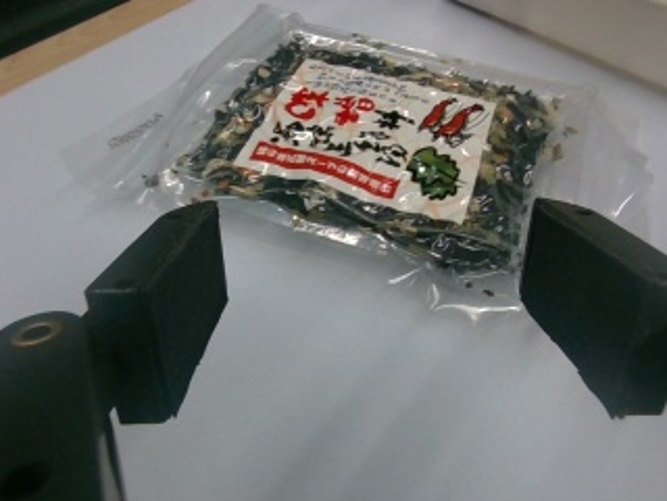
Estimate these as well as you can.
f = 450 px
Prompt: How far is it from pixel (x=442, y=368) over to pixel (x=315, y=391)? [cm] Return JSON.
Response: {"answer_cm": 5.3}

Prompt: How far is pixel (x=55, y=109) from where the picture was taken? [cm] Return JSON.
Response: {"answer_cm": 28.1}

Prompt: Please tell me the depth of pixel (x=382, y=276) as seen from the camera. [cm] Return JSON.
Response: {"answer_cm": 21.0}

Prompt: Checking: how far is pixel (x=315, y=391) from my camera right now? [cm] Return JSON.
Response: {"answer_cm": 18.1}

